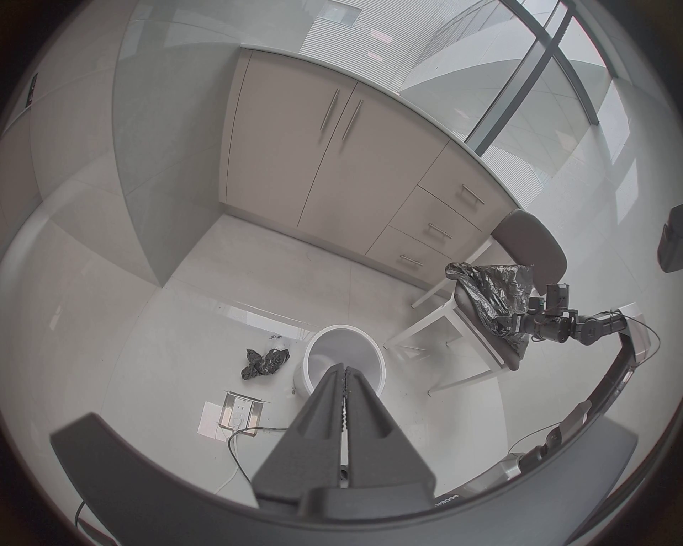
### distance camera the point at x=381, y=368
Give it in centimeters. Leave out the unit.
46.9

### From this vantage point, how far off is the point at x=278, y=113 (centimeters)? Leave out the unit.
49.3

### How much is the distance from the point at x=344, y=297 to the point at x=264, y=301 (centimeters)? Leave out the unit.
37.5

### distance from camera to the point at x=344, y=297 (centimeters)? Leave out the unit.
89.2

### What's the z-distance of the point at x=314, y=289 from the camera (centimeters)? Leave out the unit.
84.3

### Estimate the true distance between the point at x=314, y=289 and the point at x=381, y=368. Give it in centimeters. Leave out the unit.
48.1

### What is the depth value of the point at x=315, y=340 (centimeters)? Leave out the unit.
44.4

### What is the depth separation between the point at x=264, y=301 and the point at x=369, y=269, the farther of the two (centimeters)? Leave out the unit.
40.5

